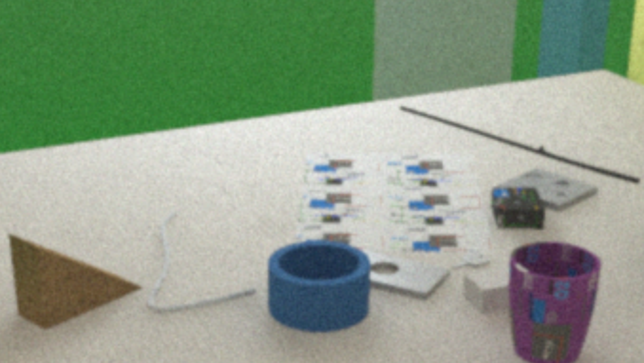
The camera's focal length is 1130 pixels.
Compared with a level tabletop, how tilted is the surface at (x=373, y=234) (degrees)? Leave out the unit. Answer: 0
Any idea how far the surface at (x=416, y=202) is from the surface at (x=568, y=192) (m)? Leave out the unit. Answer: 0.175
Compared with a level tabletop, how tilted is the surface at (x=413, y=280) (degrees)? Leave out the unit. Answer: 2
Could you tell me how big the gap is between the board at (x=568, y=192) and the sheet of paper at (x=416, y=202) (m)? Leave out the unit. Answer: 0.019
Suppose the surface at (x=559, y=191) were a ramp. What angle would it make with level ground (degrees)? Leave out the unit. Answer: 1
